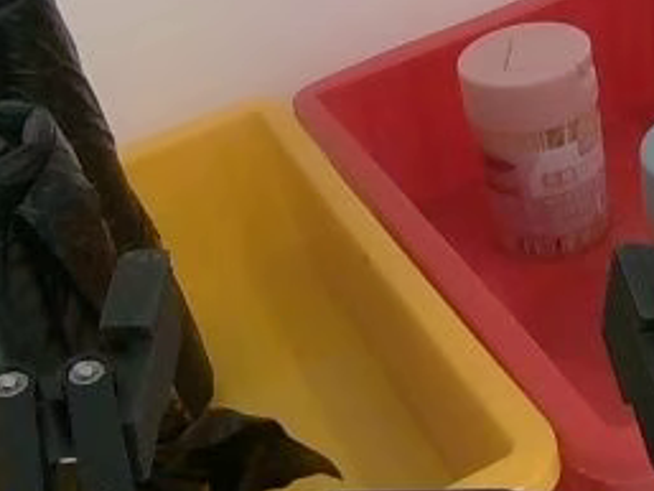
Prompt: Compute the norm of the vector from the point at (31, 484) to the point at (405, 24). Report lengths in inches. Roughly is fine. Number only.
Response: 15

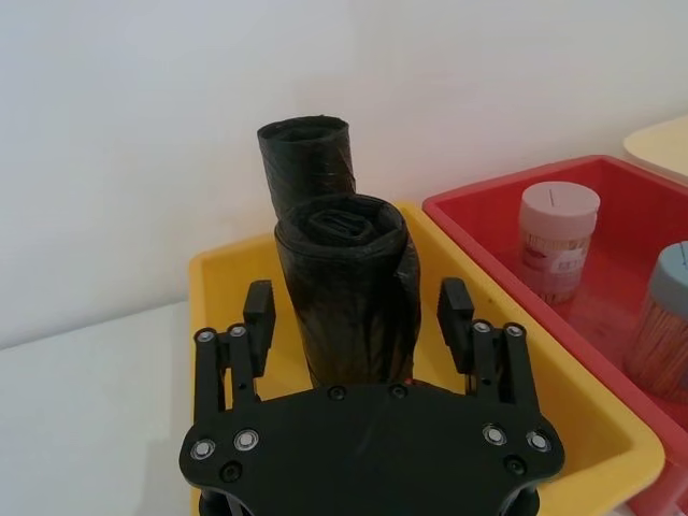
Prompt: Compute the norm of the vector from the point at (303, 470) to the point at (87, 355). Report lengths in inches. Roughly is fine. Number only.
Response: 13

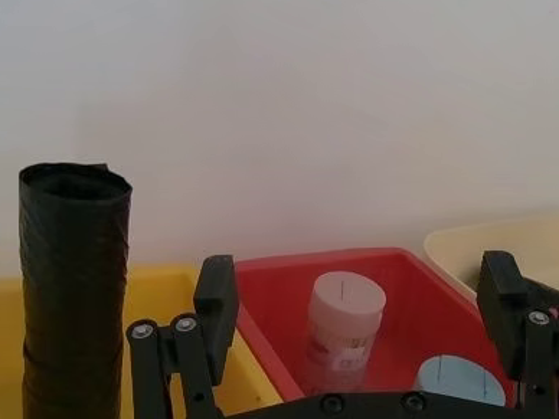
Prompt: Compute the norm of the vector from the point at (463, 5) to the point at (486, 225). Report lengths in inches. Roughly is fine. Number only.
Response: 9

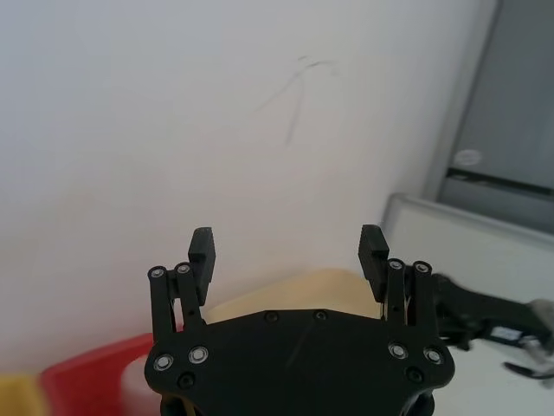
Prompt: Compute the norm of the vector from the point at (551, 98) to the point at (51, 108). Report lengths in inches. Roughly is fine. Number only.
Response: 50

